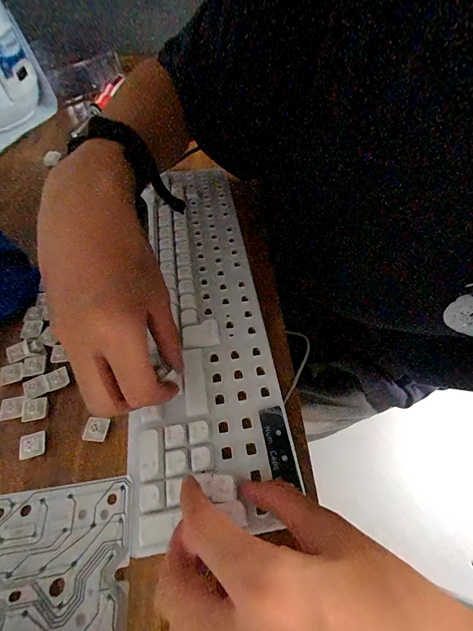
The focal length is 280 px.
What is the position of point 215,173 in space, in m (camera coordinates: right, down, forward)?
(-0.031, -0.207, 0.414)

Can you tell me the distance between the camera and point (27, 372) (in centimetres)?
25.1

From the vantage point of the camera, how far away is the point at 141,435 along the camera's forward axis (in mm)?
221

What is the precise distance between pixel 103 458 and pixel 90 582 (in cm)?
7.1

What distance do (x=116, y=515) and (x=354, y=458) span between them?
37.1 centimetres

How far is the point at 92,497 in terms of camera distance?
0.20m

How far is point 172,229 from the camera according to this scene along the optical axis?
0.35 metres

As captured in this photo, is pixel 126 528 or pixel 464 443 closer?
pixel 126 528

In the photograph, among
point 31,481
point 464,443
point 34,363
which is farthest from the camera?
point 464,443

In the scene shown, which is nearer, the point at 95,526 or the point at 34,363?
the point at 95,526

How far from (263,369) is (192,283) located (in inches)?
4.68

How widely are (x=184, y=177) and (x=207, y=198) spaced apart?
0.06 m

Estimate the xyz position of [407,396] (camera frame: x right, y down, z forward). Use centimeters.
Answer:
(24.8, 11.7, 41.2)

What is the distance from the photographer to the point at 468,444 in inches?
15.03

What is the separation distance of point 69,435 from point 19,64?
60.7 cm

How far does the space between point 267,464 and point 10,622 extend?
0.18 m

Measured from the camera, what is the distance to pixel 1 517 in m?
0.20

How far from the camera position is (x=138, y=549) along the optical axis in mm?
188

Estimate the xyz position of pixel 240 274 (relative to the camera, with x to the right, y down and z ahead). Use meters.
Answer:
(0.004, -0.044, 0.310)

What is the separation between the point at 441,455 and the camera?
1.289 ft

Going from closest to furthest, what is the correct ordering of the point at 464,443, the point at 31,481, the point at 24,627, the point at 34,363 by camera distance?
1. the point at 24,627
2. the point at 31,481
3. the point at 34,363
4. the point at 464,443

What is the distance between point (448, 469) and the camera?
1.240 ft

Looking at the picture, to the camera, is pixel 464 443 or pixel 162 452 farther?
pixel 464 443
